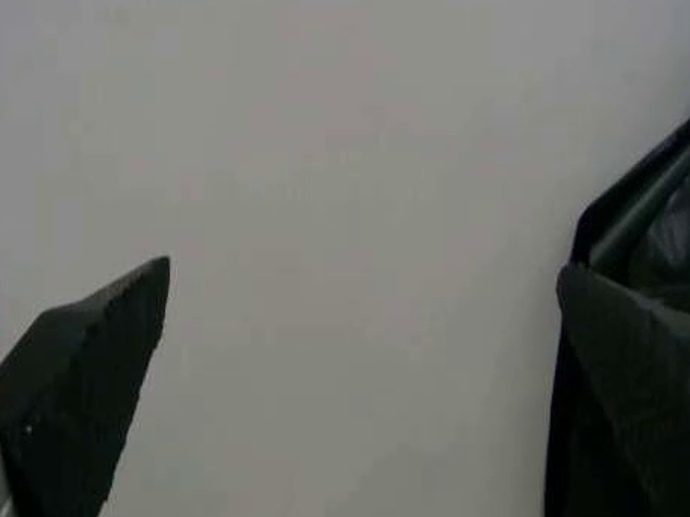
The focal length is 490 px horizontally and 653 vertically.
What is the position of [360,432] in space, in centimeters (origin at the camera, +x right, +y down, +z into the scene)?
(1.5, 13.9, 51.9)

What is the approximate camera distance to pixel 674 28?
0.454 m

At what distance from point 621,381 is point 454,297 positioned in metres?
0.395

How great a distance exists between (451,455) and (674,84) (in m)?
0.336

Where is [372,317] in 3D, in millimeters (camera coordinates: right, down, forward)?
(26, 45, 499)

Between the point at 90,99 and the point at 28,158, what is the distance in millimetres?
81

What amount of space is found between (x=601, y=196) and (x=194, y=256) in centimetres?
39.2

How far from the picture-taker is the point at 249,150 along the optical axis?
1.549 feet

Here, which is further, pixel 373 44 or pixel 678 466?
pixel 373 44

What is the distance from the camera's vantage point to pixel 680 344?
90mm

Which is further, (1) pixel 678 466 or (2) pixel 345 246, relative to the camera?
(2) pixel 345 246

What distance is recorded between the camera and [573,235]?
19.09 inches

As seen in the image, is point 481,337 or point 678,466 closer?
point 678,466

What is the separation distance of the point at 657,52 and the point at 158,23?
454 mm

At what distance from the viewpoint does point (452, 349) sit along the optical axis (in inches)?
19.88

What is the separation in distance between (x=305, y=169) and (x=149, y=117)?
155mm

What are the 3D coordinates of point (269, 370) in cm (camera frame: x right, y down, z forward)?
(-8.0, 8.8, 50.9)

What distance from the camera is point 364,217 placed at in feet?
1.585

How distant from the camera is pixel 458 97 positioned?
465mm

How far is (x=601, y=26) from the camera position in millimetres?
454

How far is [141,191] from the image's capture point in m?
0.479
